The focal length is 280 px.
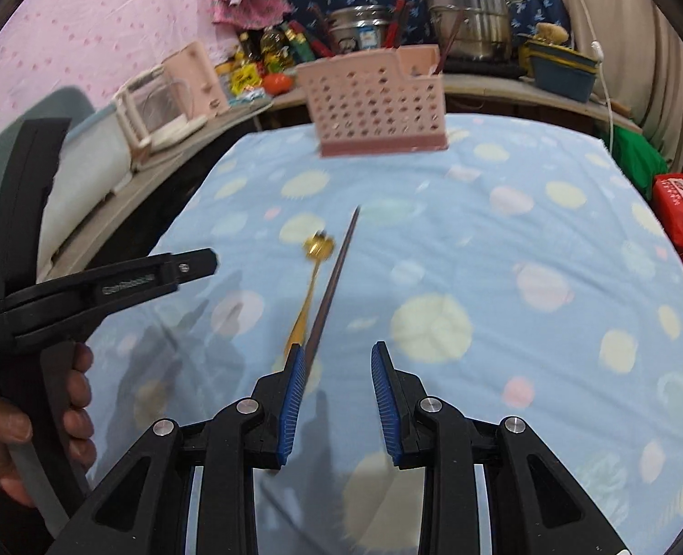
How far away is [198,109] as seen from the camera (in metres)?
0.595

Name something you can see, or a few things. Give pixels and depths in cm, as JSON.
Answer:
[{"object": "pink perforated utensil holder", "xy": [377, 108], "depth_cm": 31.3}, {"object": "dark chopstick", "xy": [333, 282], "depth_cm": 21.9}, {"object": "gold spoon", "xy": [311, 287], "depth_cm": 22.2}]

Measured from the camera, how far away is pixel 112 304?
3.35 inches

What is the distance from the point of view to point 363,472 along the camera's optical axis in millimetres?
124

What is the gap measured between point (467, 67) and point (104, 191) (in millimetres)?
961

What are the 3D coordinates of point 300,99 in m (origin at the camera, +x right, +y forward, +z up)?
(-0.107, 0.636, 0.469)

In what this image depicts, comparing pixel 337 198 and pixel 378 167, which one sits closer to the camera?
pixel 337 198

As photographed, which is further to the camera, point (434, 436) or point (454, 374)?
point (454, 374)

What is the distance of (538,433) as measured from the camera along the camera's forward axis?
0.362 feet

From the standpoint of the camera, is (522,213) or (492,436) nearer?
(492,436)

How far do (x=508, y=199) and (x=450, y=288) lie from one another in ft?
0.442

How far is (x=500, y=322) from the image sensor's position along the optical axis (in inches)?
6.42

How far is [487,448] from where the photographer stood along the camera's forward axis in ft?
0.200

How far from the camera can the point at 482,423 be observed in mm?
70

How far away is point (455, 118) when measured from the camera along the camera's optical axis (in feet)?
1.369

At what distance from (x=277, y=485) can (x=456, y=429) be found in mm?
118

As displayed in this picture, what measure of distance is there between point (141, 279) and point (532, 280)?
9.48 inches

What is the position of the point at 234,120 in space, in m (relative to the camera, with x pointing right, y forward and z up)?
(-0.245, 0.550, 0.365)
